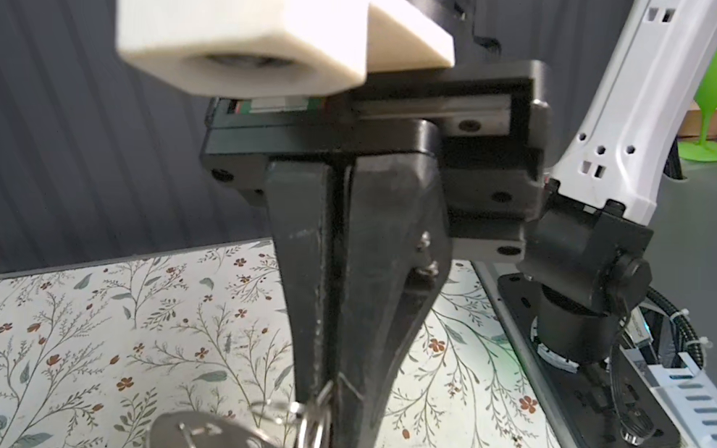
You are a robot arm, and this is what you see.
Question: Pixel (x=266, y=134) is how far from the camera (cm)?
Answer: I'd estimate 14.1cm.

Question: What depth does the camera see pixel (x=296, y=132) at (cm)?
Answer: Estimated at 13.8cm.

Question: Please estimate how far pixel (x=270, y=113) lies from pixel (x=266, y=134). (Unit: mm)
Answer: 7mm

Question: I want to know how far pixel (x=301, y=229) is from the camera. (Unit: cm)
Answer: Pixel (x=301, y=229) sits about 13.1cm away.

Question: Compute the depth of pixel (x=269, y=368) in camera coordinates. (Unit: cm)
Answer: About 47.9cm.

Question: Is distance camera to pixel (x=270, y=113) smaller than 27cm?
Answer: Yes

